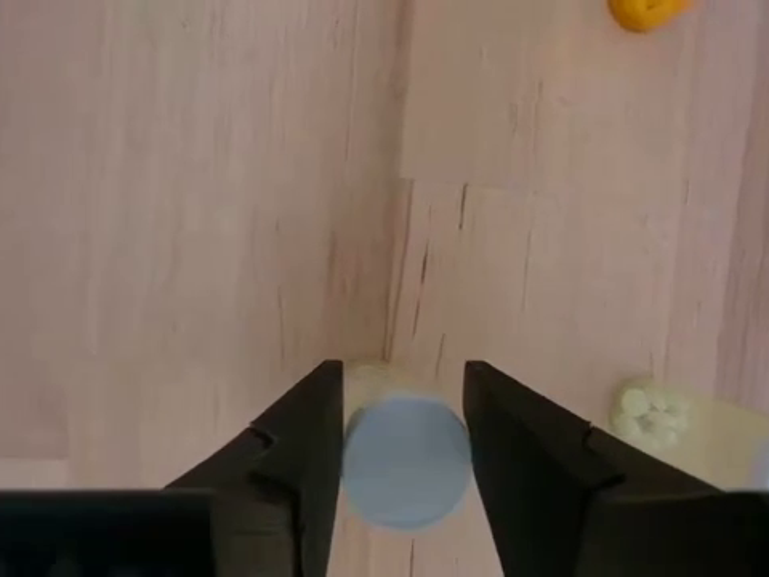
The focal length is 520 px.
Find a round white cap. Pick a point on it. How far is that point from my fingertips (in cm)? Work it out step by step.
Where the fingertips would meet: pixel (414, 379), depth: about 10.9 cm
Round white cap: pixel (406, 462), depth: about 9.7 cm
Forward = object depth - fingertip depth = 9.7 - 10.9 = -1.2 cm
Right of the fingertips: about -0.3 cm
Down from the fingertips: about 1.3 cm
Distance = sqrt(forward^2 + right^2 + down^2) = sqrt((-1.2)^2 + (-0.3)^2 + 1.3^2) = 1.8 cm
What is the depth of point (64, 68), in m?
0.14
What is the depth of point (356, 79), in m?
0.15
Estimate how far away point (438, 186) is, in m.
0.16
